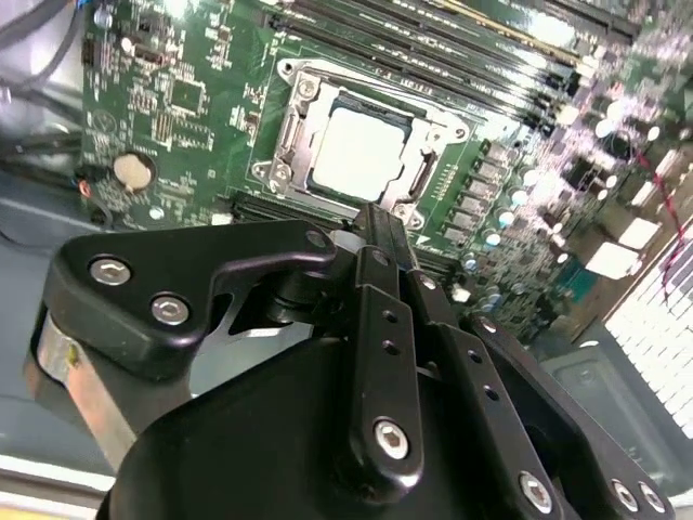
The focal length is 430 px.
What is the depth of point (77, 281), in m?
0.067
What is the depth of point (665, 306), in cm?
21.0
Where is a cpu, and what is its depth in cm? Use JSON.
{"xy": [356, 152], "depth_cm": 22.3}
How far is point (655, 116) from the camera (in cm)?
21.8
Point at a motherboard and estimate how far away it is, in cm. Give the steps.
Pixel: (174, 98)
Edges: (89, 169), (679, 169)
Apparent size = 679 - 89 = 590 px
True size: about 31.2 cm
Depth = focal length * true size / apparent size = 430 * 31.2 / 590 = 22.7 cm
